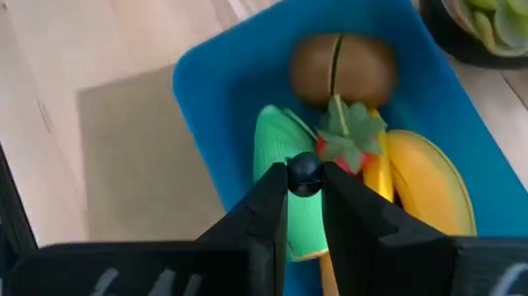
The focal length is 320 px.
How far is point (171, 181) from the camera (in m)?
0.23
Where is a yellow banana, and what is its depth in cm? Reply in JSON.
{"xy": [426, 185], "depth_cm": 17.1}
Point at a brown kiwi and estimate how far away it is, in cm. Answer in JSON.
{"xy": [341, 67], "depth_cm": 16.8}
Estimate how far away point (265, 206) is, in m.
0.07
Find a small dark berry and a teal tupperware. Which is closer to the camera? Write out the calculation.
Small dark berry: pixel (301, 173), depth ≈ 10.1 cm
Teal tupperware: pixel (203, 103), depth ≈ 18.0 cm
Depths: 10.1 < 18.0
Answer: small dark berry
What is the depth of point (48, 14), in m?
0.27
